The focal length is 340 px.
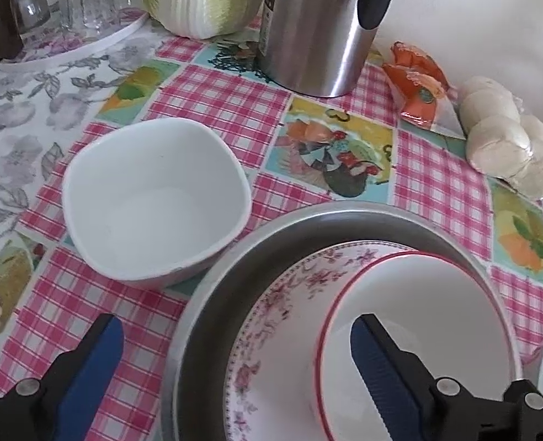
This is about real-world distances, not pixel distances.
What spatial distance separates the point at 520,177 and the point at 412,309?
0.951 feet

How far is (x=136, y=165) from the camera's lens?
0.758ft

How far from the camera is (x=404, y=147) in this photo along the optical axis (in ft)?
1.111

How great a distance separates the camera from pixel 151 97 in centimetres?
31.1

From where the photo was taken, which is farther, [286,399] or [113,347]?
[286,399]

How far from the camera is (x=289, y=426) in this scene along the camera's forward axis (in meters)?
0.161

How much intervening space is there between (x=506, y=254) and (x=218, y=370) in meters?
0.316

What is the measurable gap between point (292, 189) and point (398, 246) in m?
0.110

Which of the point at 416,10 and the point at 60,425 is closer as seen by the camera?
the point at 60,425

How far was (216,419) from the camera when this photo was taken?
137 mm

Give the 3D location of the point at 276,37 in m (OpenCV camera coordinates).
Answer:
(0.009, -0.192, 0.320)

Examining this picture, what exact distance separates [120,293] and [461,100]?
0.445 metres

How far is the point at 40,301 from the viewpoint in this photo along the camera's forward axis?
199mm

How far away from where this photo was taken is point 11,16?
0.912 feet

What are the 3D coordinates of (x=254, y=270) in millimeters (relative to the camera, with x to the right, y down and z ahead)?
(-9, 26, 179)

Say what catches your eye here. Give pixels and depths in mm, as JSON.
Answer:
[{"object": "floral plate", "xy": [270, 379], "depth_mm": 171}, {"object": "steel pan", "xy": [206, 318], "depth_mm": 160}]

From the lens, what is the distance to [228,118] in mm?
310

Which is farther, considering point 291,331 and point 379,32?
point 379,32
